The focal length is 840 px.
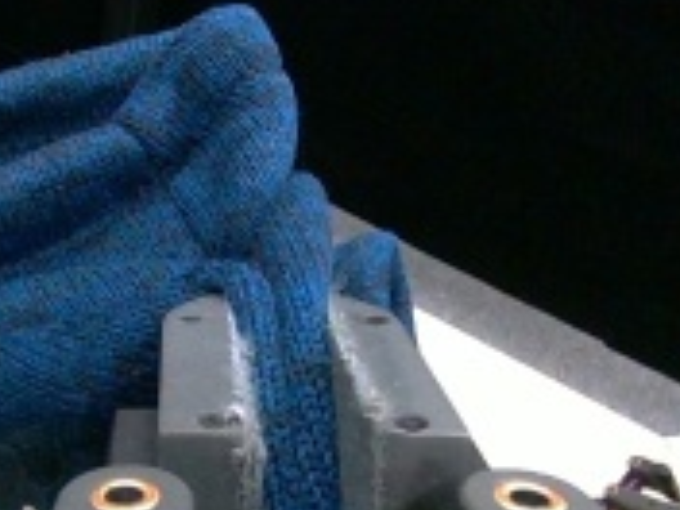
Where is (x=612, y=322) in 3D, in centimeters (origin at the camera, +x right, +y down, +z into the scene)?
(46.6, 12.2, 156.0)

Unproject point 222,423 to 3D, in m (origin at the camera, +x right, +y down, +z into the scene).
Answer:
(-0.012, 0.017, 0.081)

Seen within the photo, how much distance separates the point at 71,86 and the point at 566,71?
136.3cm

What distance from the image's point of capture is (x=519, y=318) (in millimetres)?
1708

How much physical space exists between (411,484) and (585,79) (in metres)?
1.409

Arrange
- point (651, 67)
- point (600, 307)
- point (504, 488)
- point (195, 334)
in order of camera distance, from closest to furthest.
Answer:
1. point (504, 488)
2. point (195, 334)
3. point (651, 67)
4. point (600, 307)

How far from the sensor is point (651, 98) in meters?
1.382

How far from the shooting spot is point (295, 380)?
110mm

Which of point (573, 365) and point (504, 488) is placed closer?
point (504, 488)

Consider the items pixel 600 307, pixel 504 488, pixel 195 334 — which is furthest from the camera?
pixel 600 307

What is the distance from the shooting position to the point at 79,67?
0.472 feet

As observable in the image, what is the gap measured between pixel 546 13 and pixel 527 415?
948 millimetres

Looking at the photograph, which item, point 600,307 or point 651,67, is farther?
point 600,307

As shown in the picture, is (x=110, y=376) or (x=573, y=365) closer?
(x=110, y=376)

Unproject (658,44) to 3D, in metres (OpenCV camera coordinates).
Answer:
(0.457, -0.306, 1.347)

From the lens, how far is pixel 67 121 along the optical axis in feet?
0.479

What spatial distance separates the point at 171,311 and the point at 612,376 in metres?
1.610

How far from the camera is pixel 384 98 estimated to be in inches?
62.47

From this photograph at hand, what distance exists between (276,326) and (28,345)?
0.115 ft

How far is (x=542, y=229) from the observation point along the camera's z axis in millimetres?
1548

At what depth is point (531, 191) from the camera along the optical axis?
152.9 cm

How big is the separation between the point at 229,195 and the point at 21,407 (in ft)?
0.148

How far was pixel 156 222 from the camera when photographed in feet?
0.433
